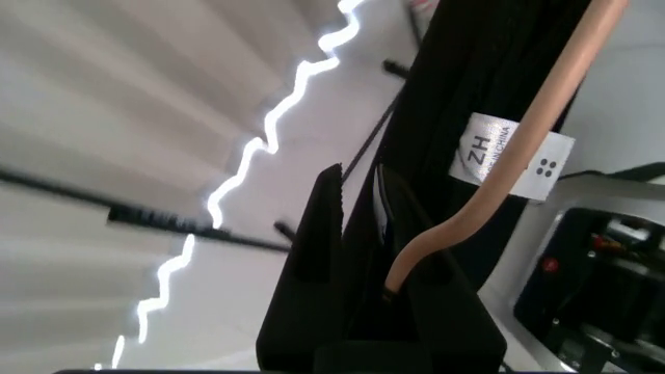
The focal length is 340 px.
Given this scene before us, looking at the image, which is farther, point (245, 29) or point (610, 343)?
point (245, 29)

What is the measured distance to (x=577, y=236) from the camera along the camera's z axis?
2.370 feet

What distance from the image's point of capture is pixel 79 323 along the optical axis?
1.196 meters

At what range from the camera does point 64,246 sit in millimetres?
1036

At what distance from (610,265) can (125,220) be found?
3.163 feet

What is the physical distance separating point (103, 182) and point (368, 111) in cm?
92.4

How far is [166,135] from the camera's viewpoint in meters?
1.138

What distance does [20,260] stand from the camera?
96.1 centimetres

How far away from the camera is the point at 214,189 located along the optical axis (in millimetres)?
1413

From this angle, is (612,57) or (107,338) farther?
(107,338)

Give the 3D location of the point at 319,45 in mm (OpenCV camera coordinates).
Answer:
(-44, -573, 1354)

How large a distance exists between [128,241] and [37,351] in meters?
0.453

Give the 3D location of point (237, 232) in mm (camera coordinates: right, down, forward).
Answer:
(-368, 176, 1341)

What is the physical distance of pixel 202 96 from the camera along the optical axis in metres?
1.156

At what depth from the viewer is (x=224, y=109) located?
125.0cm

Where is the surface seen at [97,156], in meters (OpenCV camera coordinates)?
(-0.699, -0.094, 1.003)

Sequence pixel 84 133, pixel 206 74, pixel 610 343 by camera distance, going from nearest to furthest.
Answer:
pixel 610 343
pixel 84 133
pixel 206 74

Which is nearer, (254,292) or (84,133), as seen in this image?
(84,133)

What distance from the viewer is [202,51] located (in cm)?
107.8

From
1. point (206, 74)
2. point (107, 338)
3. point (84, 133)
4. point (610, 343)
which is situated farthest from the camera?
point (107, 338)

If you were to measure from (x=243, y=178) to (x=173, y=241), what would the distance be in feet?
1.235

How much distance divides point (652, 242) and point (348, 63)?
1087 mm

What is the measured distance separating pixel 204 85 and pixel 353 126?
0.548 metres
